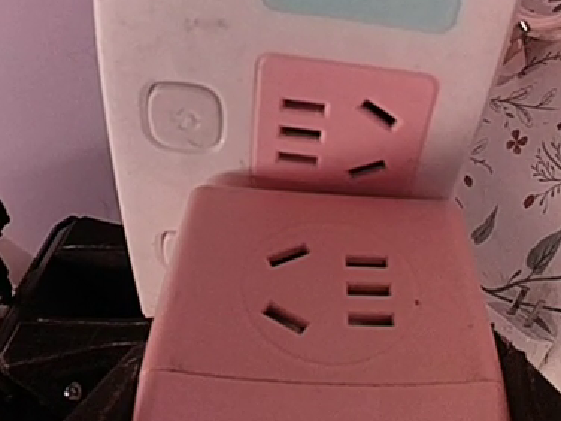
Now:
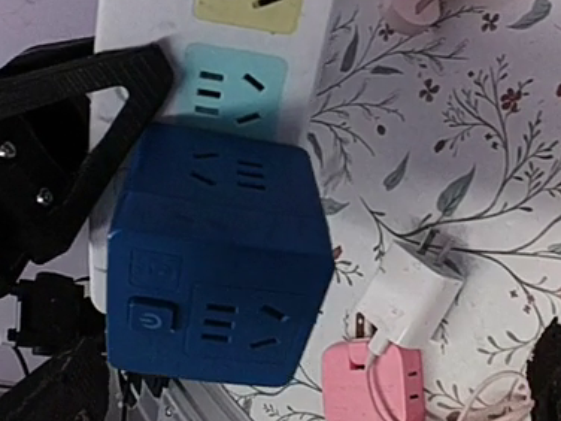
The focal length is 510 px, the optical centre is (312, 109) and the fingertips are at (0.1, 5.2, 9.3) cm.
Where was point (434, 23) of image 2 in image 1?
[521, 70]
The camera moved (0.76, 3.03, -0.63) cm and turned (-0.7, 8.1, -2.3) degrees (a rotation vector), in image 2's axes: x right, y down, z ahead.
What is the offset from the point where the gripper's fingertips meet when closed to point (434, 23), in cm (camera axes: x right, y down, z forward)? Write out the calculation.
Match in image 1: (521, 70)
Lens distortion: large, but it has little effect on this depth
Corrected for the turn = (521, 70) rotated by (0.7, -8.1, 2.3) degrees = (442, 72)
Parallax in y = 72 - 23 = 49 px
Pixels from centre = 72 - 109 = -37 px
Depth = (focal length * move down - pixels from centre * move ahead) / parallax = (510 * 3.03 - (-37) * (-0.63)) / 49 = (1545.3 - 23.31) / 49 = 1521.99 / 49 = 31.1 cm
Right of the camera: about 7.7 cm
Down from the camera: about -5.4 cm
From the fingertips = (right, down, depth) - fingertips = (7.7, -5.4, 31.1) - (0.1, 5.2, 9.3) = (7.6, -10.6, 21.8) cm
If I closed now, would that point be between the fingertips? no
